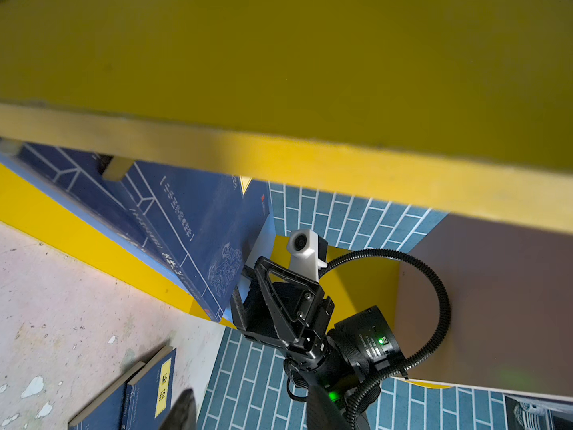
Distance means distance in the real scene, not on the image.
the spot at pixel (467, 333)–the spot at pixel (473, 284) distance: 5cm
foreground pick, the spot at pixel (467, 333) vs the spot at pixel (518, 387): the spot at pixel (518, 387)
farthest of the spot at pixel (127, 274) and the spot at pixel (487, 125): the spot at pixel (127, 274)
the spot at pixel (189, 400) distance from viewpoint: 8cm
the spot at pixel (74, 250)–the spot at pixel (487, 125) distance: 31cm
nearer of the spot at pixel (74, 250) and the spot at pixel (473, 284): the spot at pixel (74, 250)
